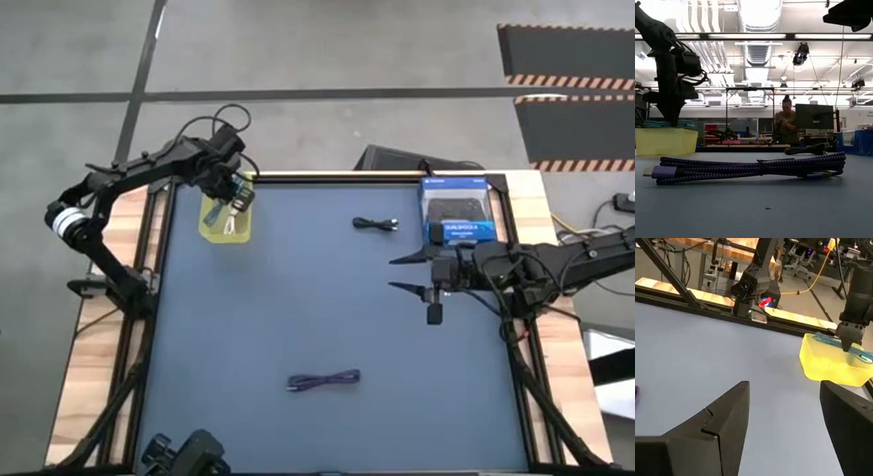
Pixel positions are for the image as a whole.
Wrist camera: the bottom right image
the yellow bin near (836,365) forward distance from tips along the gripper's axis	37.7 cm.
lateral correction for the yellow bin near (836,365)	Right.
